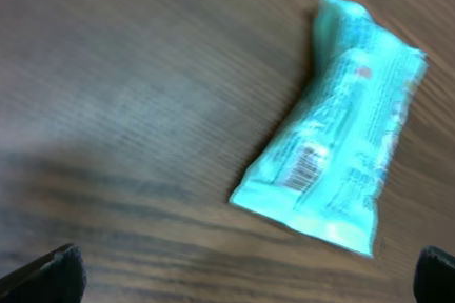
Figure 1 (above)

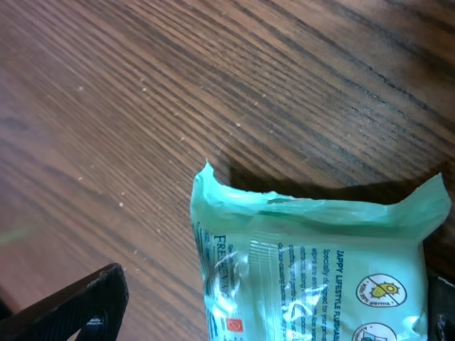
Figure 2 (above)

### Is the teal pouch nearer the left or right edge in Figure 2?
Right

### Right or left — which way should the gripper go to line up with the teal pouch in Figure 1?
Right

